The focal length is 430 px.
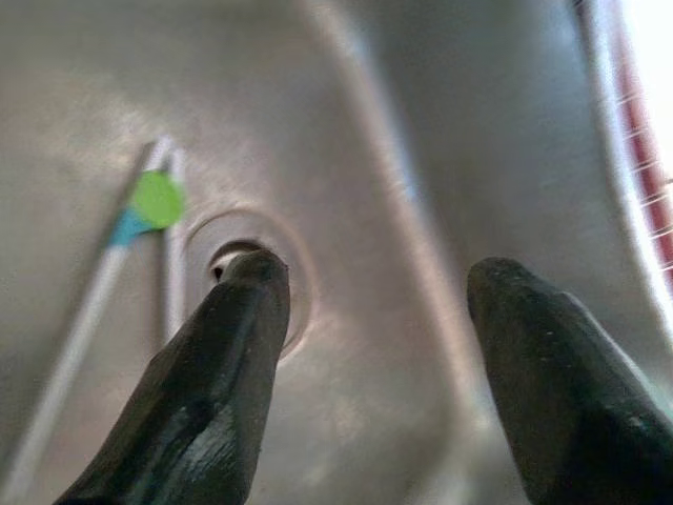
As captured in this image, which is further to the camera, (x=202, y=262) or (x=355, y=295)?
(x=355, y=295)

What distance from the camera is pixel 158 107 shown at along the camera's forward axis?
0.711 ft

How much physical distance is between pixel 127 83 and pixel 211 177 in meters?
0.060

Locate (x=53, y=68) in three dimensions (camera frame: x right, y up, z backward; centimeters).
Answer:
(-12.6, 7.8, -18.7)

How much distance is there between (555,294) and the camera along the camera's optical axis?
0.249 feet

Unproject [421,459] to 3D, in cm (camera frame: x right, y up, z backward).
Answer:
(6.1, -15.1, -29.3)

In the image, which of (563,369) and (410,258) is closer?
(563,369)

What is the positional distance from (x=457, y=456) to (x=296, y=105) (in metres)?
0.269

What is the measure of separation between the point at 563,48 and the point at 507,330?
0.673 feet

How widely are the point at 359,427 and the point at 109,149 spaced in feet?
0.709

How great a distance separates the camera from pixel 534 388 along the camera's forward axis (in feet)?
0.224

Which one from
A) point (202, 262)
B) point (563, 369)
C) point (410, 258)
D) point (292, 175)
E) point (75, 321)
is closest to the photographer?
point (563, 369)

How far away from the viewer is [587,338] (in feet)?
0.213

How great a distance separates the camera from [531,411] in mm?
70

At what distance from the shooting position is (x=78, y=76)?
0.634 ft

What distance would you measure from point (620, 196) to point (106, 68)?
0.272m

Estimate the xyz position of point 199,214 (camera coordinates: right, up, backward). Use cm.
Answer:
(-7.2, 1.6, -22.3)

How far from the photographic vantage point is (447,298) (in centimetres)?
30.9

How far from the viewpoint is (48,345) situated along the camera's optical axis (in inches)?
6.83

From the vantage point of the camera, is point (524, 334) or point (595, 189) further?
point (595, 189)

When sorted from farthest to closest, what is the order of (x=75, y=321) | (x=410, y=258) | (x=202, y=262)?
(x=410, y=258)
(x=202, y=262)
(x=75, y=321)

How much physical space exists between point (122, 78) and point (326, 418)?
0.217m

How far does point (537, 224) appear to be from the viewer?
250mm
